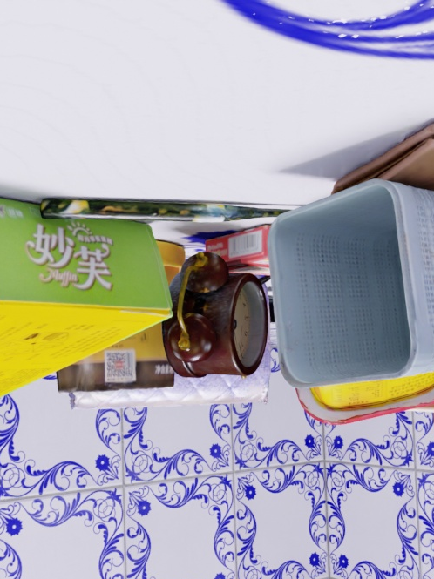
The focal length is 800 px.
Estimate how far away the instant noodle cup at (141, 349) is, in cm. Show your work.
Edge pixels: (158, 241), (159, 388)
True size parallel to the image plane ≈ 11.9 cm
Apparent size = √((159 - 158)² + (388 - 241)²) = 147 px
Depth = focal length · true size / apparent size = 800 · 11.9 / 147 = 64.8 cm
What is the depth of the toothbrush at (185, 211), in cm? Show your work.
Edge pixels: (40, 206), (288, 211)
True size parallel to the image plane ≈ 14.8 cm
Apparent size = √((288 - 40)² + (211 - 206)²) = 248 px
Depth = focal length · true size / apparent size = 800 · 14.8 / 248 = 47.7 cm
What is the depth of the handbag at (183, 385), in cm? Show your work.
Edge pixels: (71, 407), (271, 347)
True size parallel to the image plane ≈ 20.0 cm
Apparent size = √((271 - 71)² + (407 - 347)²) = 209 px
Depth = focal length · true size / apparent size = 800 · 20.0 / 209 = 76.6 cm
